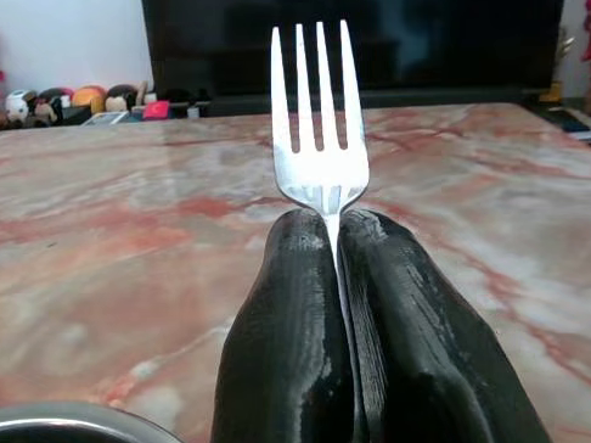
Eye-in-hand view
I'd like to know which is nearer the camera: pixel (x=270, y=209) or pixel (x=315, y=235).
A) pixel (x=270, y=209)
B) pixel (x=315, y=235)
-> B
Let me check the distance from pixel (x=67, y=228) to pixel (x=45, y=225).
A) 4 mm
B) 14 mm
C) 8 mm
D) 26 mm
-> D
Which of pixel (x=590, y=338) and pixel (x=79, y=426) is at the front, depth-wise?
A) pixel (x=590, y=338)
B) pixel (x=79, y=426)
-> B
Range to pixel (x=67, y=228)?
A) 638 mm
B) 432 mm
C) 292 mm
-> B
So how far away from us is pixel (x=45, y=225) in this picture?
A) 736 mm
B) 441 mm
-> B
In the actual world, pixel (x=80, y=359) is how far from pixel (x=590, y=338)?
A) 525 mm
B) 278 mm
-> B
